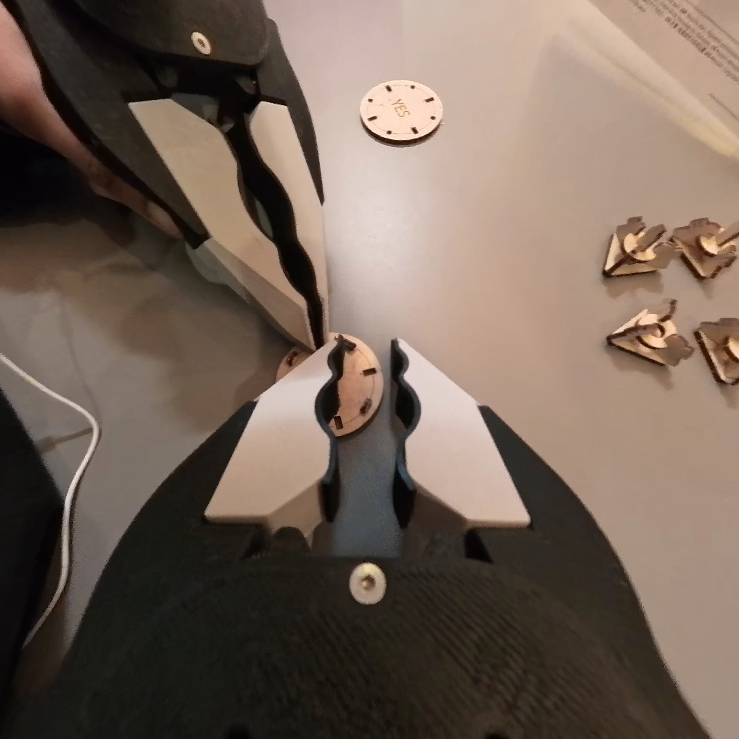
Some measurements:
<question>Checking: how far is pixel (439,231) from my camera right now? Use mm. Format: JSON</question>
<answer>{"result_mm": 179}</answer>
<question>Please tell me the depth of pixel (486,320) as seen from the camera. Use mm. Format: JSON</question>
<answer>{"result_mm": 163}</answer>
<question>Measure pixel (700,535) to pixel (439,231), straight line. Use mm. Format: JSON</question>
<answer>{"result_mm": 188}</answer>
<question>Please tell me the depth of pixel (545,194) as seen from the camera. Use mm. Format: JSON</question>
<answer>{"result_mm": 185}</answer>
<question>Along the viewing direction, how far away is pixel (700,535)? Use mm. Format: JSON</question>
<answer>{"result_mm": 133}</answer>
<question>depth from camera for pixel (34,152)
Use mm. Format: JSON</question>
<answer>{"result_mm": 187}</answer>
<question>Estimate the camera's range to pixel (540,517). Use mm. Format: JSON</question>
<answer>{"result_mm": 64}</answer>
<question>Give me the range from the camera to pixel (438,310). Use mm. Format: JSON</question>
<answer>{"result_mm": 165}</answer>
